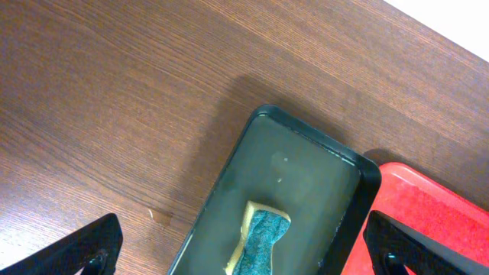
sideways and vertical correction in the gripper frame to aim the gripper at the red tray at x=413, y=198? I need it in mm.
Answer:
right by 247, then down by 167
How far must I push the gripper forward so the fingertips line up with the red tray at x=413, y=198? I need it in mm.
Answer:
214
